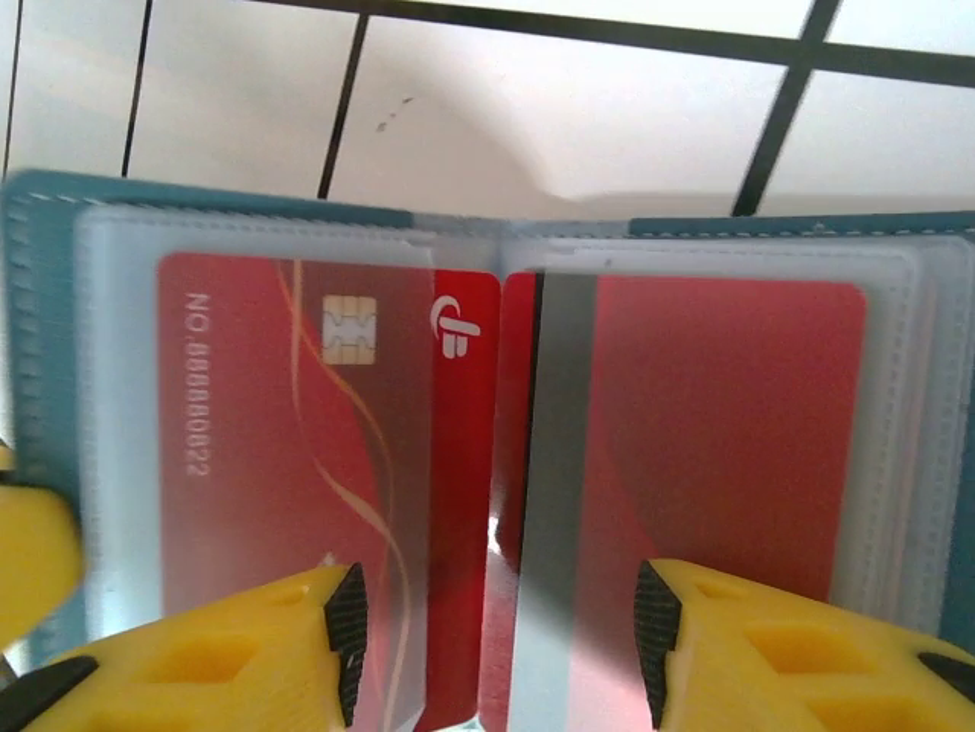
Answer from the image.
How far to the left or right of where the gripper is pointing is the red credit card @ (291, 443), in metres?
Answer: My estimate is 0.032m to the left.
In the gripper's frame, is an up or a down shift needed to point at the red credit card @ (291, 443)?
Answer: Move the gripper up.
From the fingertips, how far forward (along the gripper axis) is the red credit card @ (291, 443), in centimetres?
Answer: The red credit card @ (291, 443) is 0.8cm ahead.
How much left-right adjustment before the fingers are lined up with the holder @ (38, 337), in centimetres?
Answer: For the holder @ (38, 337): 6.1cm to the left.
